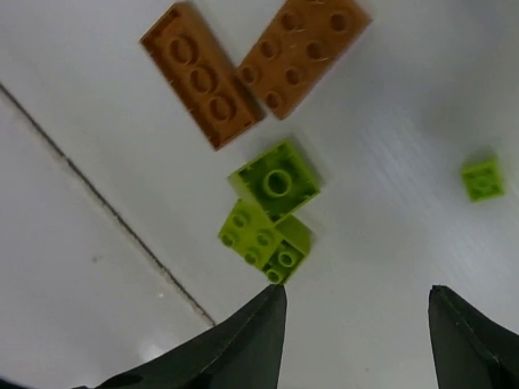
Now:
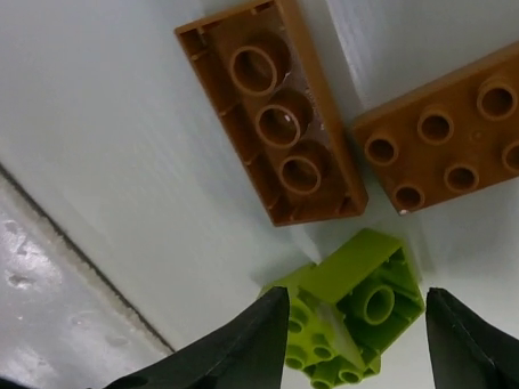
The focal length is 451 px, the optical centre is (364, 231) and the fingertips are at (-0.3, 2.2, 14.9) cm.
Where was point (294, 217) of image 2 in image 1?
[222, 139]
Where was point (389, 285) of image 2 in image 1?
[283, 169]
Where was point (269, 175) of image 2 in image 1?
[204, 116]
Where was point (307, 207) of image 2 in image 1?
[229, 132]
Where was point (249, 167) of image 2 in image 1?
[192, 112]
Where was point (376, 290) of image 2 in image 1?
[272, 172]
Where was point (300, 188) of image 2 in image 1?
[221, 119]
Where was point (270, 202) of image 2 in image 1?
[209, 134]
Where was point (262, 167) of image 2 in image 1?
[199, 112]
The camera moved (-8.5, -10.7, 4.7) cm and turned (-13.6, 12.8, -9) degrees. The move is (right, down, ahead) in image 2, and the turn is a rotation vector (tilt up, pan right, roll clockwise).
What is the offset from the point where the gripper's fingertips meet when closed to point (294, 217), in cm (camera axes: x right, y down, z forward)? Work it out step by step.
Same point in image 1: (222, 139)
Lens distortion: small
Corrected for the turn = (222, 139) rotated by (13.6, -12.8, 9) degrees = (110, -33)
Shift in y = -33 - 217 = -250 px
Pixels from centre = -33 - 231 = -264 px
Depth = (focal length * move down - pixels from centre * move ahead) / shift = (451 * (-10.7) - (-264) * 4.7) / (-250) = (-4825.7 - (-1240.8)) / (-250) = -3584.9 / (-250) = 14.3 cm
Right of the camera = (x - centre x) * depth / focal length = (294 - 364) * 14.3 / 451 = -2.2 cm
Down from the camera = (y - centre y) * depth / focal length = (217 - 231) * 14.3 / 451 = -0.4 cm
Offset = (right, down, depth) - fingertips = (-2.2, -0.4, 14.3) - (-0.3, 2.2, 14.9) = (-1.9, -2.6, -0.6) cm
Between the fingers? no
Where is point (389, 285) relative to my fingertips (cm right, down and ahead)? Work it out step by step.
Same point in image 1: (283, 169)
Lens distortion: small
Corrected for the turn = (283, 169) rotated by (13.6, -12.8, 9) degrees = (185, 23)
Shift in y = 23 - 285 = -262 px
Pixels from centre = 23 - 231 = -208 px
Depth = (focal length * move down - pixels from centre * move ahead) / shift = (451 * (-10.7) - (-208) * 4.7) / (-262) = (-4825.7 - (-977.6)) / (-262) = -3848.1 / (-262) = 14.7 cm
Right of the camera = (x - centre x) * depth / focal length = (389 - 364) * 14.7 / 451 = 0.8 cm
Down from the camera = (y - centre y) * depth / focal length = (285 - 231) * 14.7 / 451 = 1.8 cm
Offset = (right, down, depth) - fingertips = (0.8, 1.8, 14.7) - (-0.3, 2.2, 14.9) = (1.1, -0.4, -0.2) cm
Between the fingers? yes
